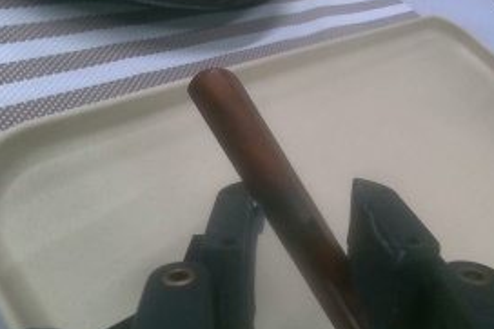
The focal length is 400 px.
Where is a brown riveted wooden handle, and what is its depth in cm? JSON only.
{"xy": [215, 89], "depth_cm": 8.2}
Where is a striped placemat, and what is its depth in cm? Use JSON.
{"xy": [9, 48], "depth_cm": 16.5}
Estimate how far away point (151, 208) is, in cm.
14.3
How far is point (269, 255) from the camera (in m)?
0.15
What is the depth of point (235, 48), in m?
0.22
